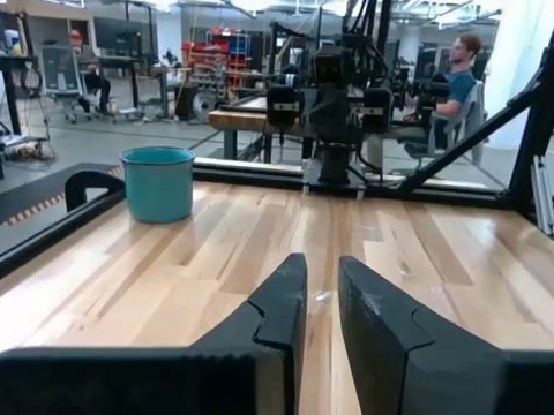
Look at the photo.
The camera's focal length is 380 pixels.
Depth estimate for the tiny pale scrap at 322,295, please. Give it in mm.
I'd estimate 418mm.

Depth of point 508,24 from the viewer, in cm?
Around 396.3cm.

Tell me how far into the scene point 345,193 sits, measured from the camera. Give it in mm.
I'd say 736mm.

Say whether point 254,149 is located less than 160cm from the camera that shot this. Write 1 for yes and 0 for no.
0

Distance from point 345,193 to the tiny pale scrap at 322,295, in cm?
I get 35.3cm.

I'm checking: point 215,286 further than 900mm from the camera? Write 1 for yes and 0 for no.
0

